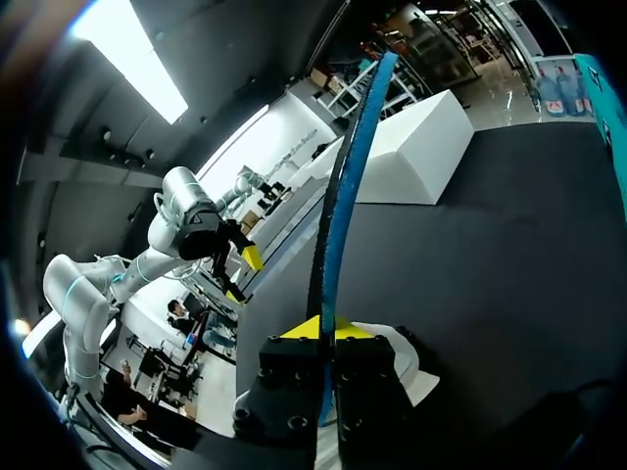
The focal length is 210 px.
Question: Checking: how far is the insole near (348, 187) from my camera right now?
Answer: Around 0.08 meters.

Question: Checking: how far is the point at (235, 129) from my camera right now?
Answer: Around 3.80 meters.

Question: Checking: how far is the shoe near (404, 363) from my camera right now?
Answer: Around 0.16 meters.

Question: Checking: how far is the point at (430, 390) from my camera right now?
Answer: Around 0.16 meters.

